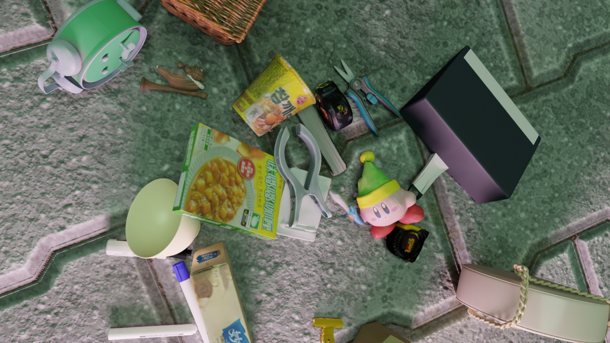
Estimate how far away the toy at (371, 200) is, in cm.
74.7
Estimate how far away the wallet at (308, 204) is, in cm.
73.2
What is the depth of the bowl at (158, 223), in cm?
66.1
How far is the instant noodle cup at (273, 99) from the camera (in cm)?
68.9
